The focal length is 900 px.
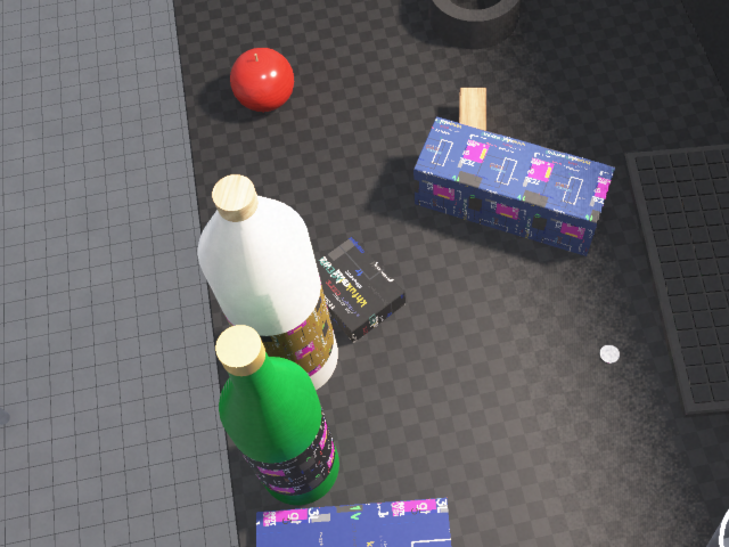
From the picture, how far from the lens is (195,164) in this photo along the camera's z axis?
103.3 cm

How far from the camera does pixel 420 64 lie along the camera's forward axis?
107.6cm

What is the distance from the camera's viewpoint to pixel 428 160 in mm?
929

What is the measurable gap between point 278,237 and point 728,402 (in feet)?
1.543

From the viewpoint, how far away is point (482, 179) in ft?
2.997

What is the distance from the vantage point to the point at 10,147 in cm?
224.8

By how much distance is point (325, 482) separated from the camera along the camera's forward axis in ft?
2.703

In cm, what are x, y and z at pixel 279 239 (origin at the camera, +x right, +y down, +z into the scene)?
(-6.4, -2.5, 67.8)

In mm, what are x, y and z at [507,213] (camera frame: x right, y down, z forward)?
(149, -62, 931)

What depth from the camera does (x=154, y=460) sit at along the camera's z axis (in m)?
1.860

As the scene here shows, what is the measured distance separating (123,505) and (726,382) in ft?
4.344

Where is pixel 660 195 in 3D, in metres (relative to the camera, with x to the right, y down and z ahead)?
(0.316, -0.083, 0.953)

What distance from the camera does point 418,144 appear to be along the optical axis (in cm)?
102.4

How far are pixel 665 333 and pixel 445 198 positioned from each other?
26.3 centimetres

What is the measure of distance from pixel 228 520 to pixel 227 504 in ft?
0.104

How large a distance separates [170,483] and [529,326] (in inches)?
44.94

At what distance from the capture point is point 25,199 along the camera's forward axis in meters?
2.174

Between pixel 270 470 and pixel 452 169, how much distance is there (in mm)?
366
